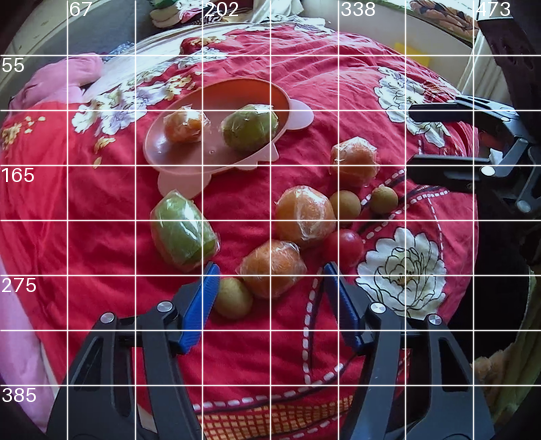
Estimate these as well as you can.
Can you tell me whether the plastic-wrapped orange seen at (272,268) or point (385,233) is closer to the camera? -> the plastic-wrapped orange seen at (272,268)
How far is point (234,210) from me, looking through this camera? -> ~6.2 inches
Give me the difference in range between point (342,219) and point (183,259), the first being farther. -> ~1.0 inches
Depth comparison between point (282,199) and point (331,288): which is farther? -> point (282,199)
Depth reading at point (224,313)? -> ~4.5 inches
